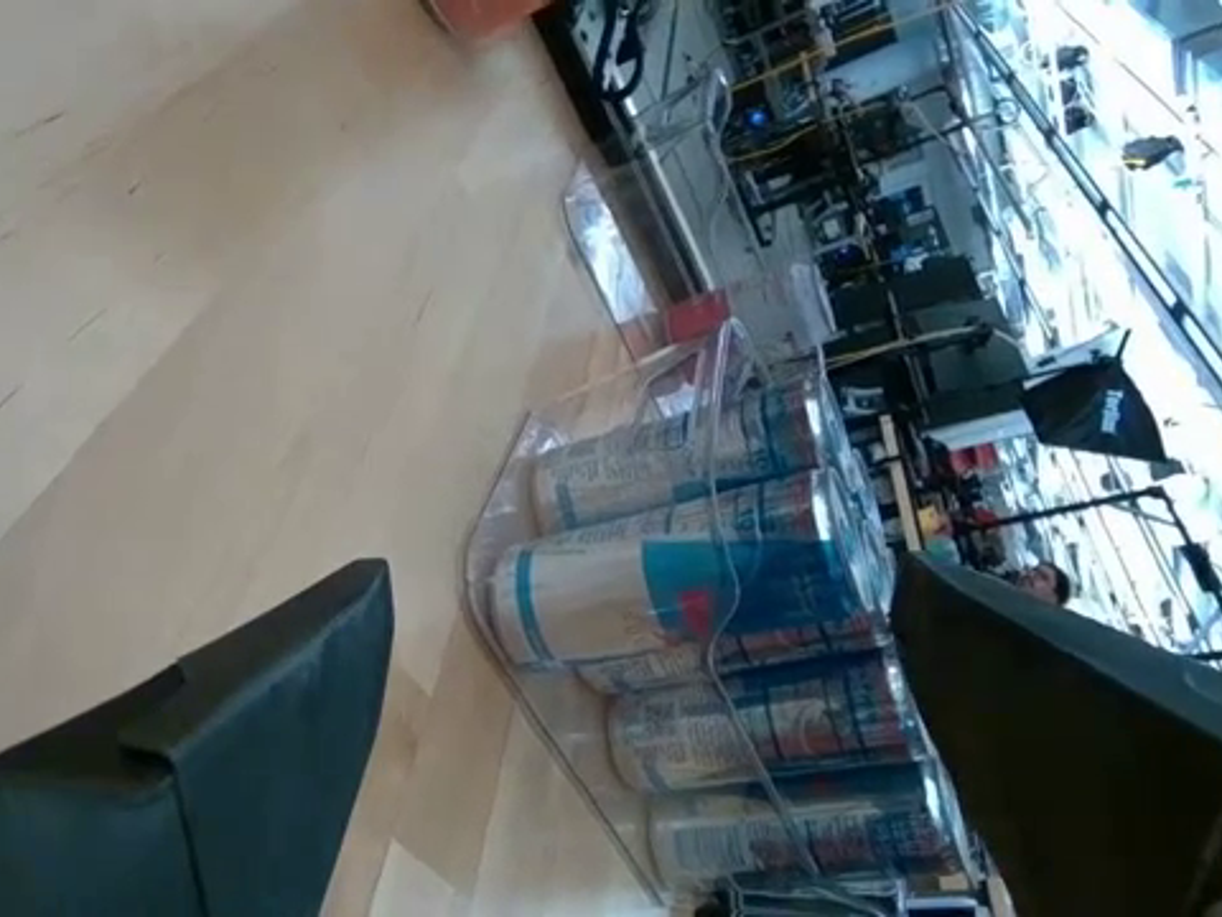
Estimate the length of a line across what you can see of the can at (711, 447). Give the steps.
Actual size ≈ 13.6 cm
Opposite edges: (532, 494), (838, 414)
Size in pixels = √((838 − 532)² + (494 − 414)²) = 316 px
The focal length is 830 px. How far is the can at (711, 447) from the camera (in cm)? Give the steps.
Depth = focal length × actual size ÷ size in pixels = 830 × 13.6 ÷ 316 = 35.7 cm
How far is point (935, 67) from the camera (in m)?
3.775
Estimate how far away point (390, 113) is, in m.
0.368
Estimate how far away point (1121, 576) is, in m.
3.456
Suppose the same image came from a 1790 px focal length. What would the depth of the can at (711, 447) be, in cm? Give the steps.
Depth = focal length × actual size ÷ size in pixels = 1790 × 13.6 ÷ 316 = 77.0 cm
